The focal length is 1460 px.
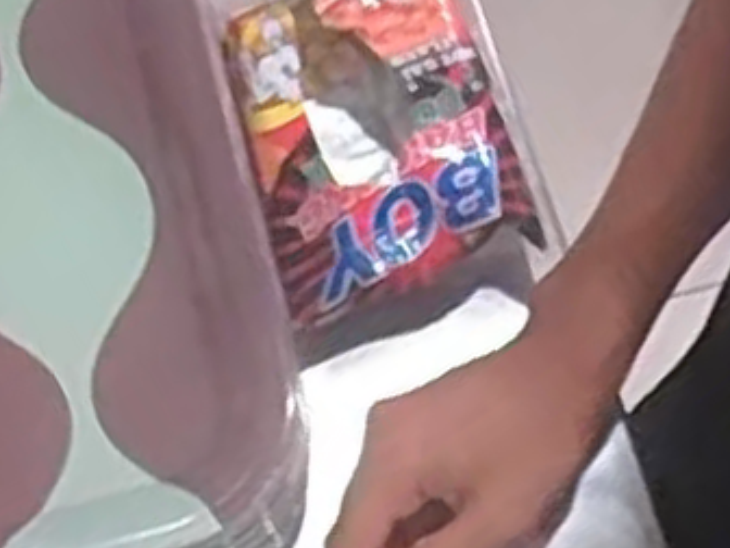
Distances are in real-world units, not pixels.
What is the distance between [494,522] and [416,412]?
0.05 metres

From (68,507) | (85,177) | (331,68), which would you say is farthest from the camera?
(331,68)

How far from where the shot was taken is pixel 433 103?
1.996ft

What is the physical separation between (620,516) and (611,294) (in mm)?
101

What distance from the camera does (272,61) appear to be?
2.061 feet

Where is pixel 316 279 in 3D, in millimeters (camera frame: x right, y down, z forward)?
(-20, 2, 611)

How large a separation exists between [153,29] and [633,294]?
244 millimetres

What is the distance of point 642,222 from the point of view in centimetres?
55.5

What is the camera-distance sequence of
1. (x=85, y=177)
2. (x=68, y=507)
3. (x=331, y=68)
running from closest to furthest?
(x=68, y=507), (x=85, y=177), (x=331, y=68)

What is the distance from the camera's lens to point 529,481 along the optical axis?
54.8 centimetres

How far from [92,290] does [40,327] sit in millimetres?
24

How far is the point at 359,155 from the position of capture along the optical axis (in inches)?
25.73

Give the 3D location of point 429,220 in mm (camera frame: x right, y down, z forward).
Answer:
(27, -22, 605)

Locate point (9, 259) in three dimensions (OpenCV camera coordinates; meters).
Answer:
(-0.138, -0.006, 0.571)

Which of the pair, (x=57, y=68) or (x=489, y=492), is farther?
(x=57, y=68)

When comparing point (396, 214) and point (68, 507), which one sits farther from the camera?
point (396, 214)

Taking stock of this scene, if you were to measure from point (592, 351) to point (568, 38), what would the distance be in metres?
1.35

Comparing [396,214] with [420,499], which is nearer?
[420,499]

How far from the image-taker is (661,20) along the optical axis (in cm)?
183.2

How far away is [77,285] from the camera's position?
57.0cm

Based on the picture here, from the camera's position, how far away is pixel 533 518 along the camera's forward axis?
0.55 metres

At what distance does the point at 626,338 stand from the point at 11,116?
261mm

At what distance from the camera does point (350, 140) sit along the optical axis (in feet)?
2.16
